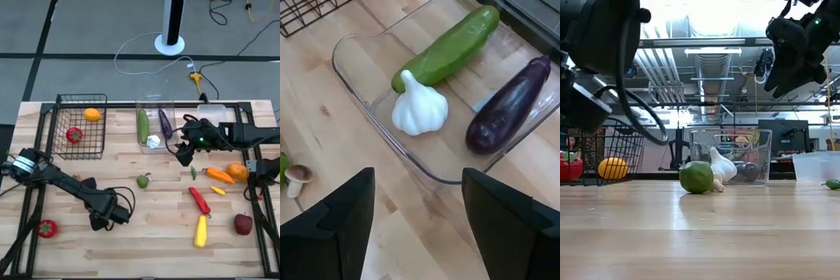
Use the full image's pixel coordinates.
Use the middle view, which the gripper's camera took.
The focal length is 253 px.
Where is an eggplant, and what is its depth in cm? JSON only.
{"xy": [507, 104], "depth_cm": 26.4}
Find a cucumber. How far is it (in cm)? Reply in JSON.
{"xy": [449, 47], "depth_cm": 29.0}
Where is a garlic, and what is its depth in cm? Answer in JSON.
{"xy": [418, 110], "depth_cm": 25.7}
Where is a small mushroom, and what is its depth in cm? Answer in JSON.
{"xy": [296, 176], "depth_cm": 26.8}
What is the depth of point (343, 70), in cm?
34.3
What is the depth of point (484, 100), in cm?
31.0
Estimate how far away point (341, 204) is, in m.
0.071
